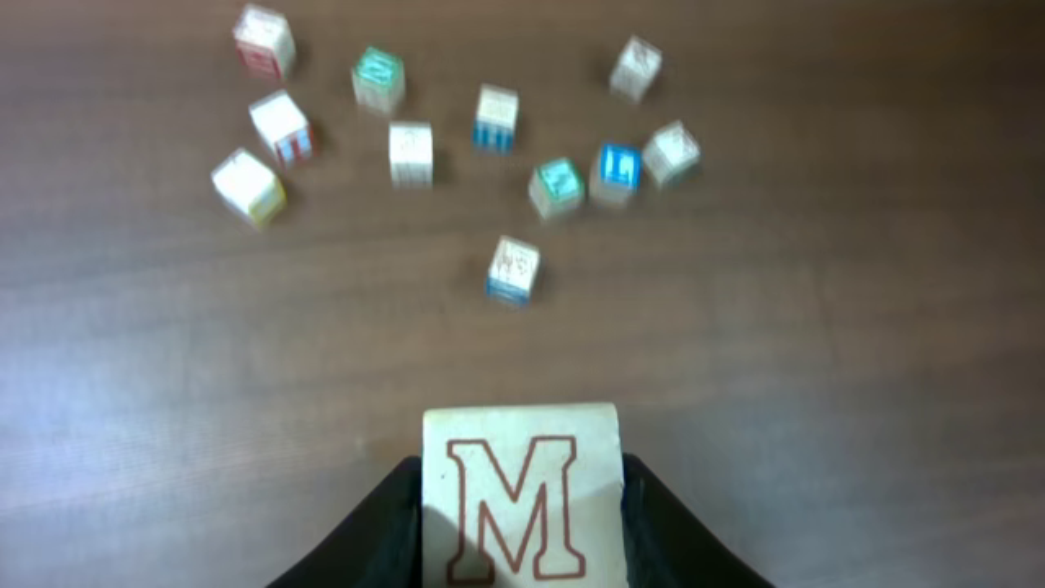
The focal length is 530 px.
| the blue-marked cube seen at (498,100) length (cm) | 4.7 |
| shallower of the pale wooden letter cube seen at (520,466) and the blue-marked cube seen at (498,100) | pale wooden letter cube |
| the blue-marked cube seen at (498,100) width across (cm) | 3.0 |
